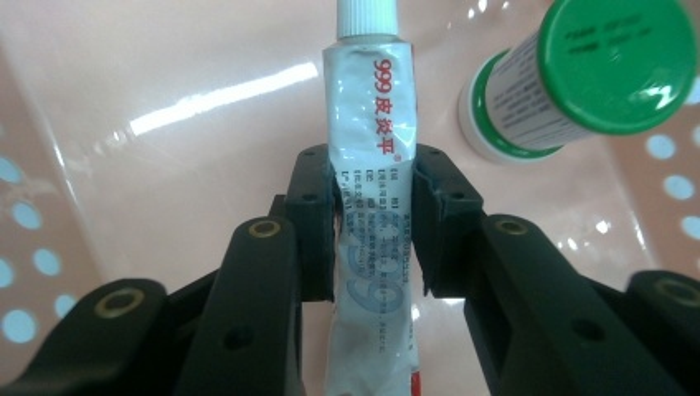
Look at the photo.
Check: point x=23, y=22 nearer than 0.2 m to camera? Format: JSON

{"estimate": true}

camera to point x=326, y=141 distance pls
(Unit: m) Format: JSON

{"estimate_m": 0.133}

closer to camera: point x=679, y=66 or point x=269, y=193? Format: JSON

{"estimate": "point x=679, y=66"}

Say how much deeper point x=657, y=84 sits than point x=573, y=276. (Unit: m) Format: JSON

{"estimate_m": 0.021}

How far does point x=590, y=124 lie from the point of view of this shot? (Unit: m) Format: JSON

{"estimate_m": 0.084}

